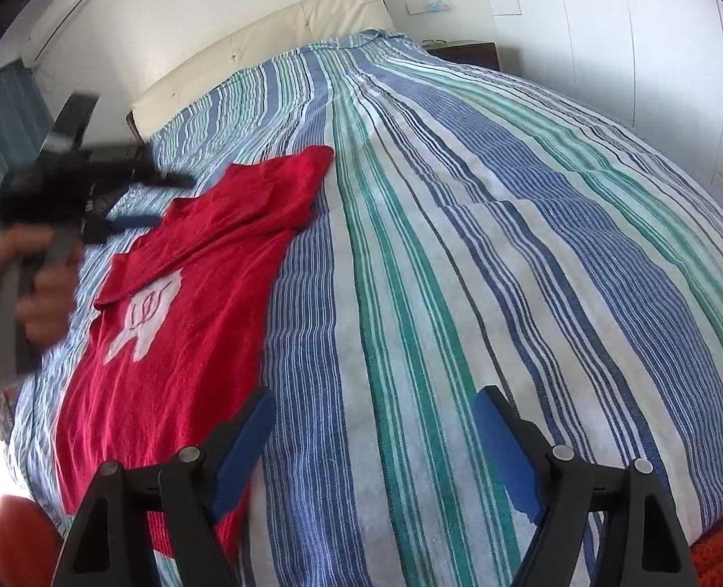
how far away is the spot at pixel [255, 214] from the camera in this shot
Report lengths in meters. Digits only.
0.307
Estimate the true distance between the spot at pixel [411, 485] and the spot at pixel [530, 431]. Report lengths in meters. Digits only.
0.064
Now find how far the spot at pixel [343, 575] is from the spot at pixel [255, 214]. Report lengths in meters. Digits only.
0.314
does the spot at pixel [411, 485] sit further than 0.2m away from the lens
no
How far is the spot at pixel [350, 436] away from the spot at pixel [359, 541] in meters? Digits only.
0.053
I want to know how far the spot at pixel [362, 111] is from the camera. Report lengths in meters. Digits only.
0.466
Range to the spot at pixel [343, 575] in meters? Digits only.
0.095
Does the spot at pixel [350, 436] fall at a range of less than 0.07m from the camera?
no
